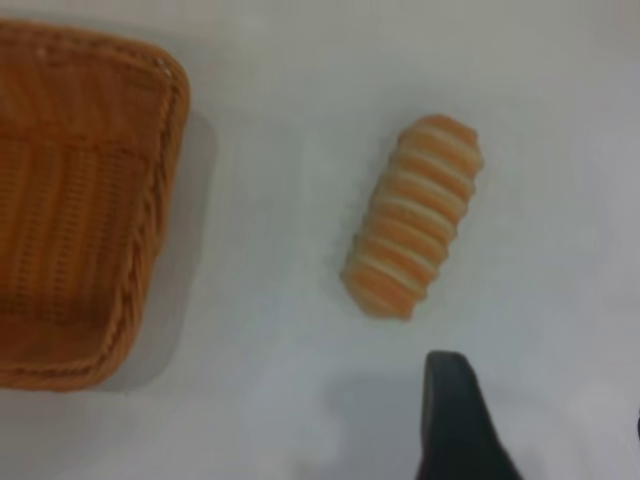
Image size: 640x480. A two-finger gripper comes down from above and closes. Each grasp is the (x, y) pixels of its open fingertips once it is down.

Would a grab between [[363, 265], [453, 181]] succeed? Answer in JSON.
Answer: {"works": false, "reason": "too_narrow"}

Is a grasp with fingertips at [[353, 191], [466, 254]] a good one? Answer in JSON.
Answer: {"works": true}

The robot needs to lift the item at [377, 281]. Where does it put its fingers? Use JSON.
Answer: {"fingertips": [[355, 193], [467, 243]]}

